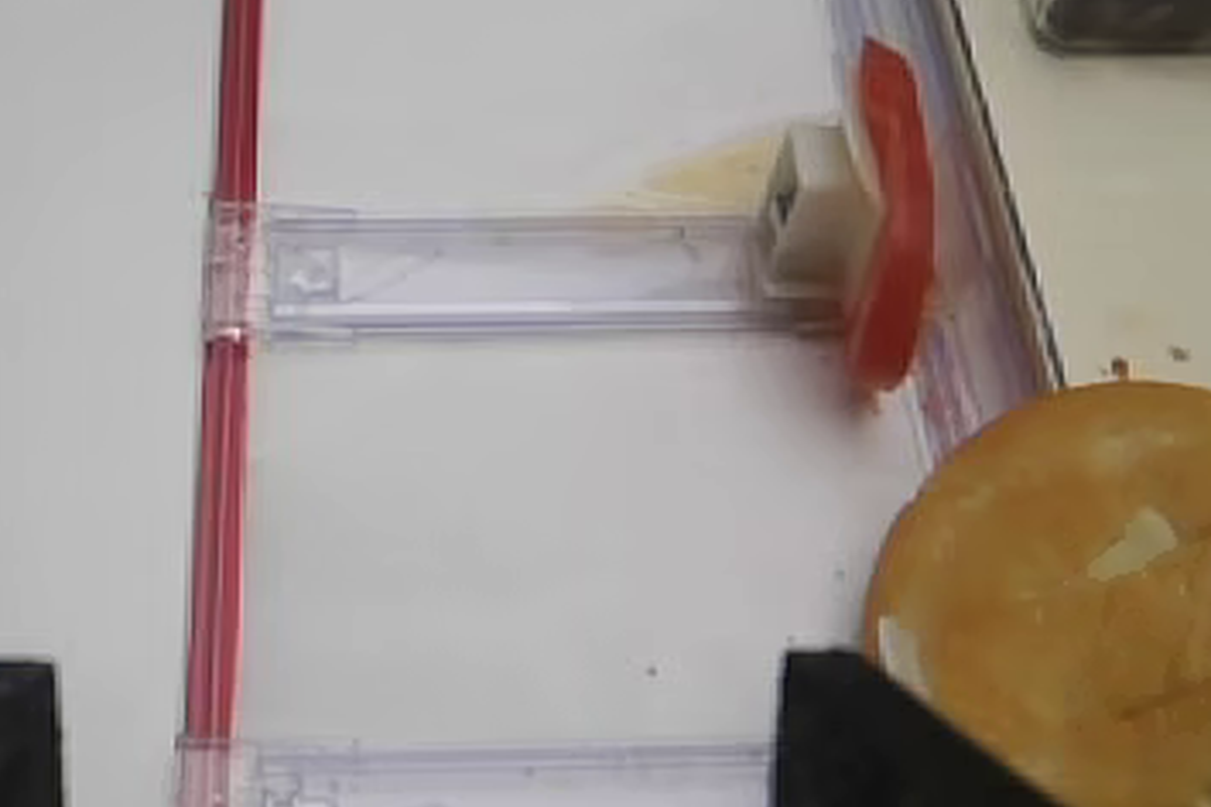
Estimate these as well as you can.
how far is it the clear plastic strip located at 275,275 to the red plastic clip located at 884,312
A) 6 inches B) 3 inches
A) 6 inches

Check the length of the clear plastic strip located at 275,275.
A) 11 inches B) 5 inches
B) 5 inches

